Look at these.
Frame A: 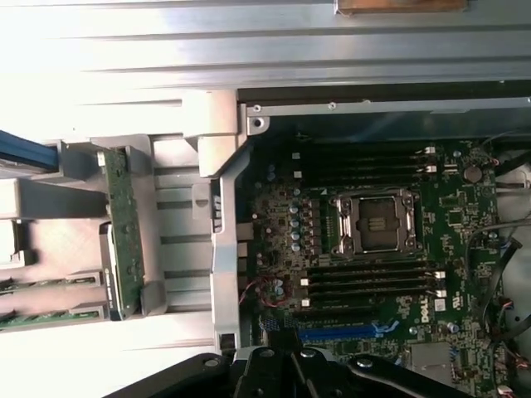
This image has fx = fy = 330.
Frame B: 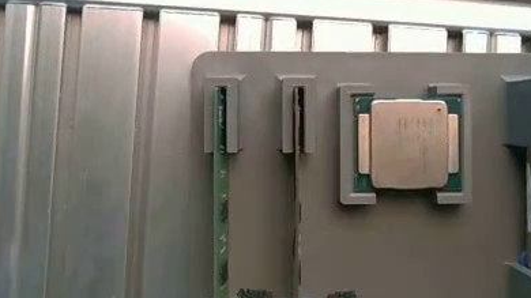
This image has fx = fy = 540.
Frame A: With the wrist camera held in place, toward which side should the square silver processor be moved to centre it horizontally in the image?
left
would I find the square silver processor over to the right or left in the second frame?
right
